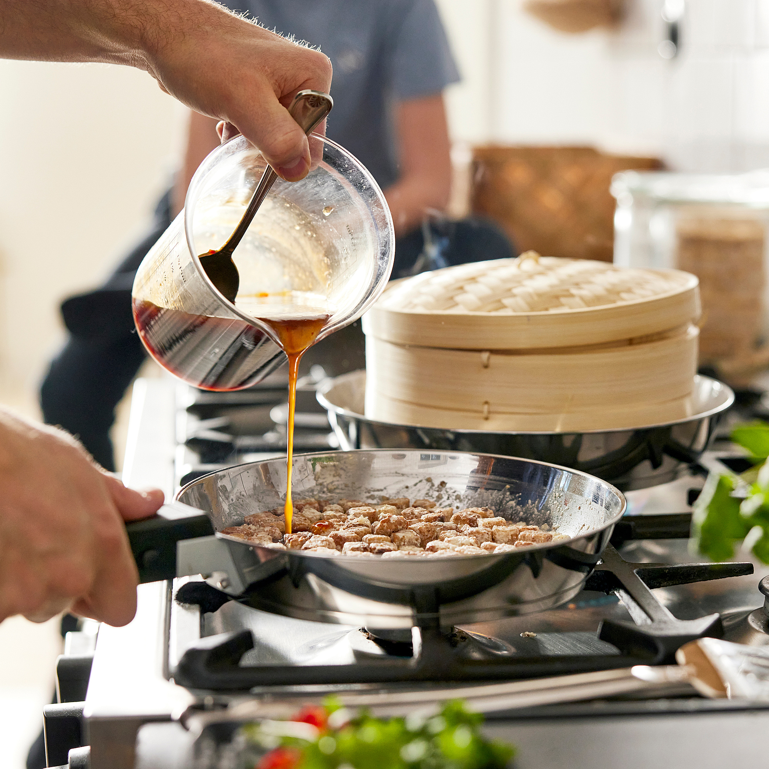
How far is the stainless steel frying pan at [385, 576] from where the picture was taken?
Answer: around 26.2 inches
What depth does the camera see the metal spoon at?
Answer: around 33.6 inches
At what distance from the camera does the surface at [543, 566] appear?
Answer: around 26.9 inches
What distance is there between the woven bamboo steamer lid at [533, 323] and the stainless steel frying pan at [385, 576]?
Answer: around 9.5 inches
